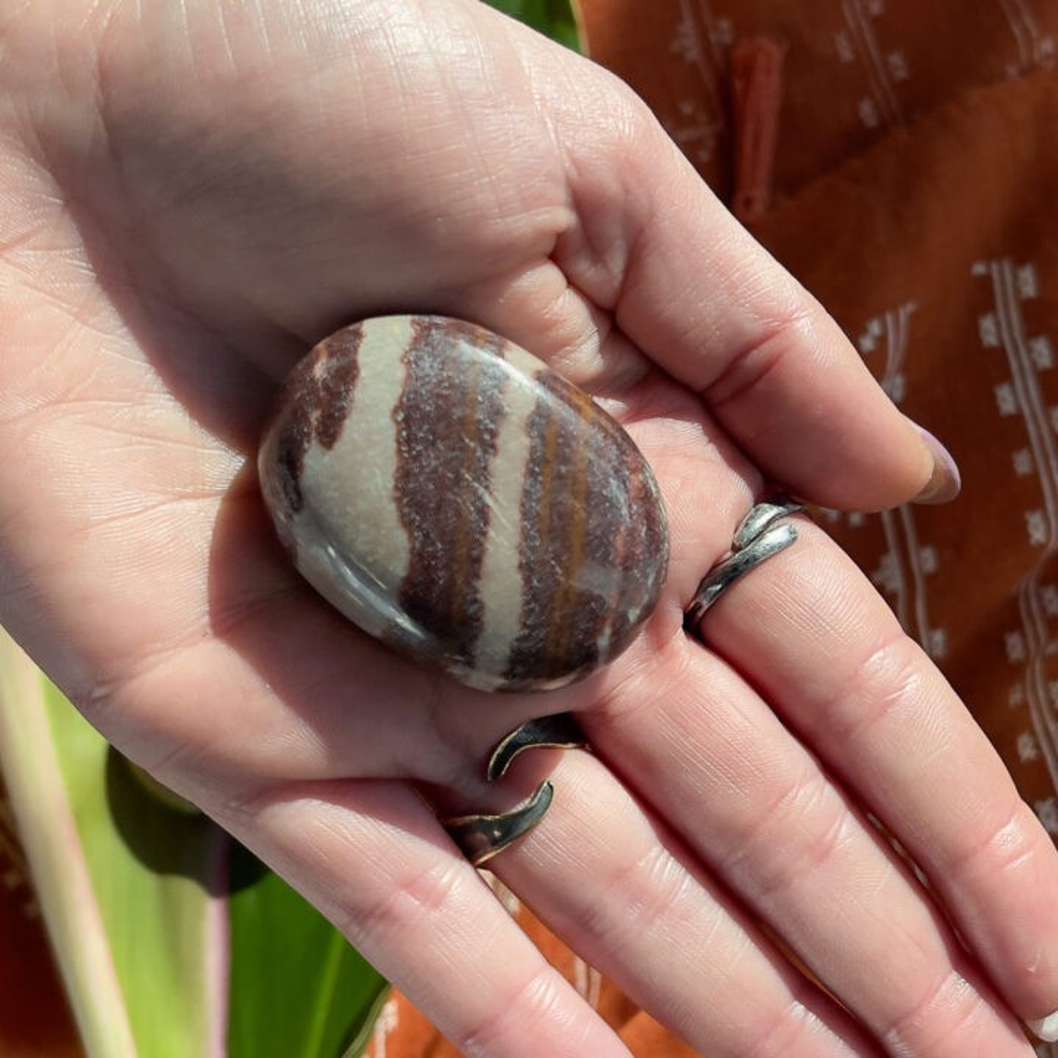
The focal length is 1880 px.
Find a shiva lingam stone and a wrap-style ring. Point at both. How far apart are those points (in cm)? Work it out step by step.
Shiva lingam stone: at (465, 501), depth ≈ 23.2 cm
Wrap-style ring: at (526, 813), depth ≈ 24.7 cm
Difference across the image ≈ 4.1 cm
Depth difference = 24.7 - 23.2 = 1.5 cm
Distance = √(difference across the image² + depth difference²) = √(4.1² + 1.5²) = 4.4 cm
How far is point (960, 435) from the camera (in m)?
0.352
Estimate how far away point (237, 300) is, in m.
0.251
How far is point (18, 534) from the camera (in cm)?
23.9
